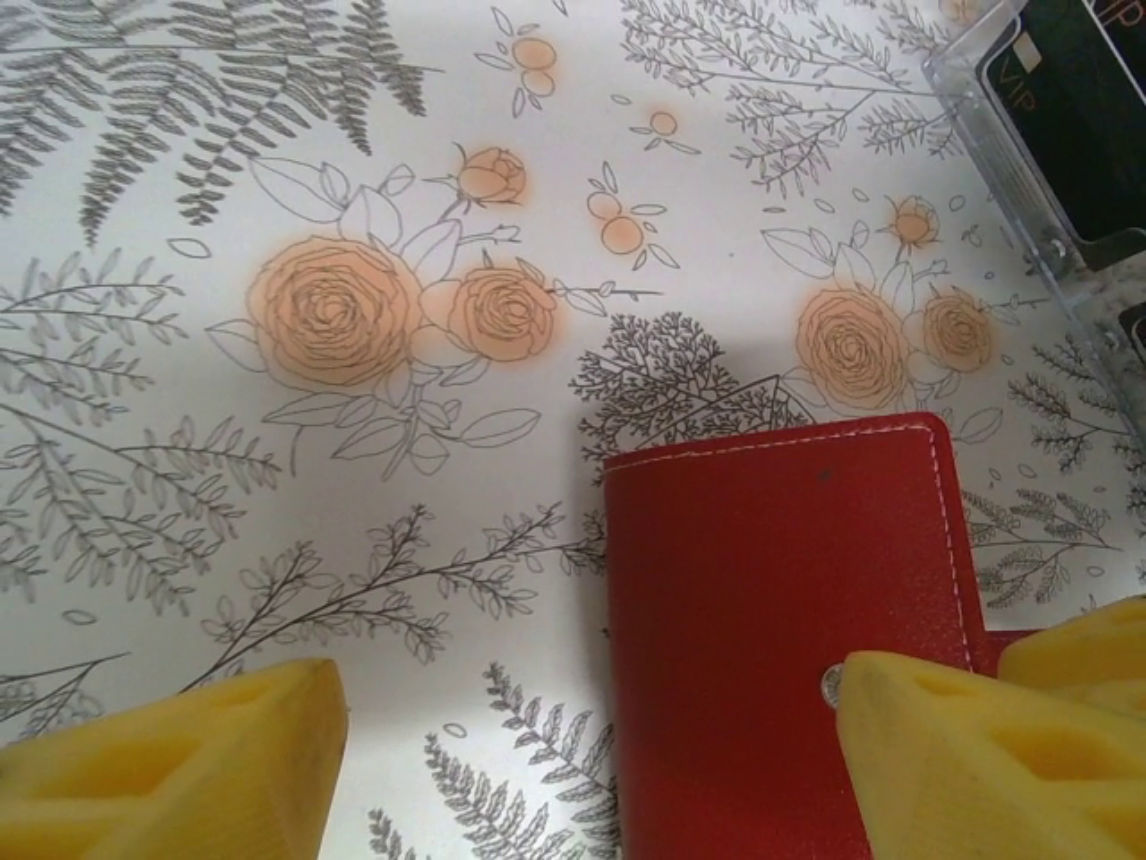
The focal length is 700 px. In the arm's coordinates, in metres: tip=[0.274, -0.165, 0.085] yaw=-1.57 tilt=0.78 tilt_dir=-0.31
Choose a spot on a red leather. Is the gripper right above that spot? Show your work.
Red leather: at (774, 554)
Going straight down, the gripper lands at: (498, 666)
Offset right in the picture: about 0.048 m
Offset up in the picture: about 0.022 m
Picture right, in the arm's axes = (cos(yaw), sin(yaw)) = (cos(-1.57), sin(-1.57)) = (0.001, -1.000)
Picture up, in the arm's axes = (-sin(yaw), cos(yaw)) = (1.000, 0.001)
Move = offset right * picture right + offset up * picture up = 0.048 * (0.001, -1.000) + 0.022 * (1.000, 0.001) = (0.022, -0.048) m
Target = tip + move = (0.274, -0.165) + (0.022, -0.048) = (0.296, -0.213) m
Length of the move = sqrt(0.022^2 + (-0.048)^2) = 0.053 m
Lined up (within 0.02 m)? 0.053 >= 0.02, so no
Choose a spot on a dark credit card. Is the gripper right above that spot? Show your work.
Dark credit card: at (1068, 94)
Going straight down, the gripper lands at: (498, 666)
Offset right in the picture: about 0.170 m
Offset up in the picture: about 0.169 m
Picture right, in the arm's axes = (cos(yaw), sin(yaw)) = (cos(-1.57), sin(-1.57)) = (0.001, -1.000)
Picture up, in the arm's axes = (-sin(yaw), cos(yaw)) = (1.000, 0.001)
Move = offset right * picture right + offset up * picture up = 0.170 * (0.001, -1.000) + 0.169 * (1.000, 0.001) = (0.169, -0.170) m
Target = tip + move = (0.274, -0.165) + (0.169, -0.170) = (0.443, -0.335) m
Length of the move = sqrt(0.169^2 + (-0.170)^2) = 0.240 m
Lined up (within 0.02 m)? 0.240 >= 0.02, so no
